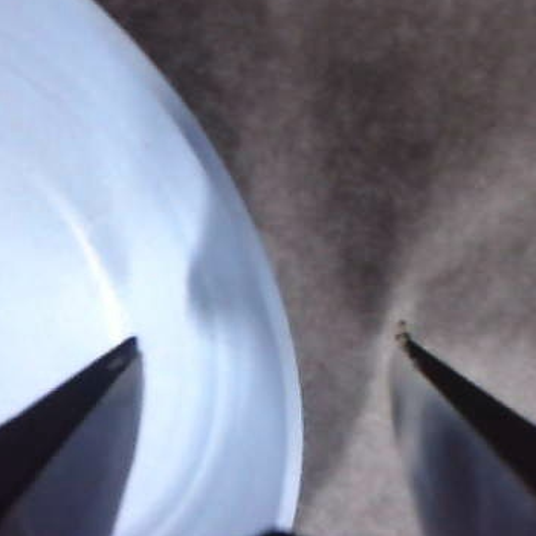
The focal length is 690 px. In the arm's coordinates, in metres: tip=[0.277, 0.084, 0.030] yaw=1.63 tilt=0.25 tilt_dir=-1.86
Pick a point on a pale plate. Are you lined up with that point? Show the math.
Pale plate: pixel (2, 200)
Going straight down, the gripper lands at: (291, 346)
Gap right in the picture ≈ -0.065 m
Gap up in the picture ≈ 0.025 m
Picture right, in the arm's axes = (cos(yaw), sin(yaw)) = (cos(1.63), sin(1.63)) = (-0.059, 0.998)
Picture up, in the arm's axes = (-sin(yaw), cos(yaw)) = (-0.998, -0.059)
Move = gap right * picture right + gap up * picture up = -0.065 * (-0.059, 0.998) + 0.025 * (-0.998, -0.059) = (-0.021, -0.066) m
Target = tip + move = (0.277, 0.084) + (-0.021, -0.066) = (0.256, 0.018) m
Distance to move = sqrt((-0.021)^2 + (-0.066)^2) = 0.069 m
Lined up (within 0.02 m)? 0.069 >= 0.02, so no
